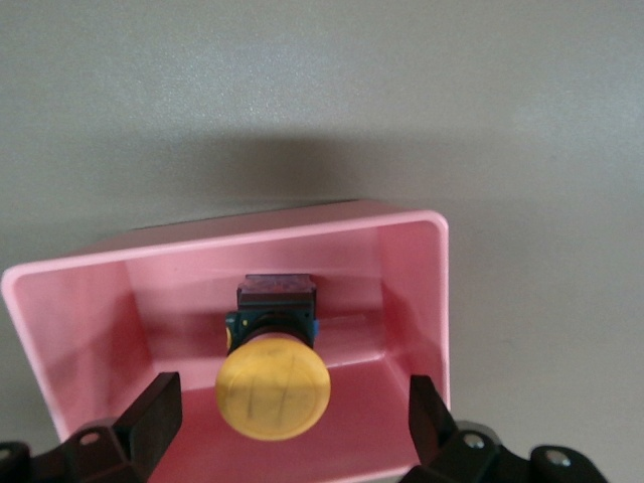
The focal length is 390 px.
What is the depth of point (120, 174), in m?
0.180
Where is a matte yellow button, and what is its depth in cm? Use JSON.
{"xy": [274, 382], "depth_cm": 12.6}
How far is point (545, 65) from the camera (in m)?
0.190
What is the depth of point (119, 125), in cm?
17.4
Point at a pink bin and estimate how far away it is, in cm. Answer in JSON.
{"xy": [117, 312], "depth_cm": 17.6}
